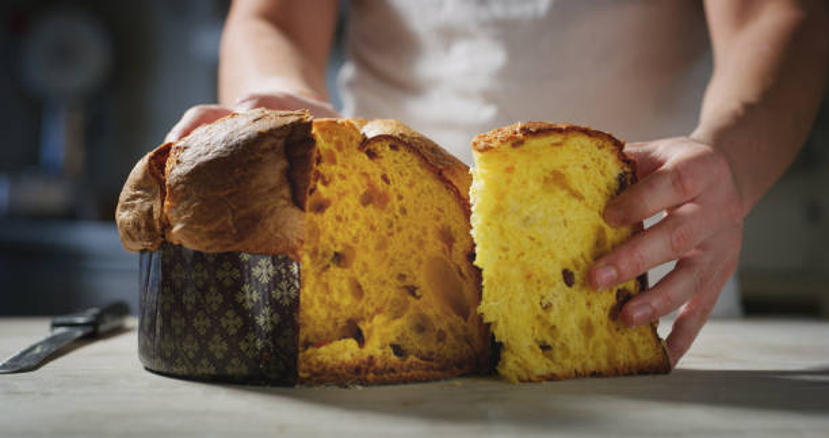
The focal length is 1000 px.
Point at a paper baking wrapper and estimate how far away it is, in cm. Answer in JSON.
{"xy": [220, 315], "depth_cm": 57.3}
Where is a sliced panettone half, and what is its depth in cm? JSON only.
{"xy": [556, 252], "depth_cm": 61.2}
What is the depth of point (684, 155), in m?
0.63
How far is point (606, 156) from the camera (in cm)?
62.7
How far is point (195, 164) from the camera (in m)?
0.57
